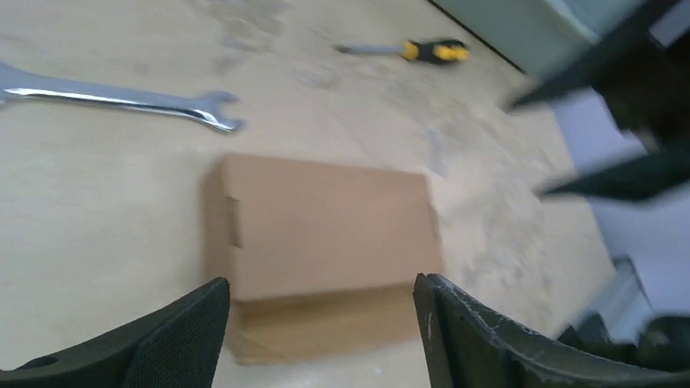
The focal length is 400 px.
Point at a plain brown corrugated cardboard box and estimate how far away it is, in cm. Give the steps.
Pixel: (323, 243)
Opposite edges: (321, 162), (325, 355)
Apparent size = √((325 - 321)² + (355 - 162)²) = 193 px
True size ≈ 13.6 cm
Depth = focal length · true size / apparent size = 400 · 13.6 / 193 = 28.2 cm
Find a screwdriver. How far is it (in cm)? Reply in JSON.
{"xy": [444, 52], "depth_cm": 47.3}
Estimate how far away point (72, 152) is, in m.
0.240
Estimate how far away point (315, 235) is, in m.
0.266
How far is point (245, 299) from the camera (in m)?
0.225
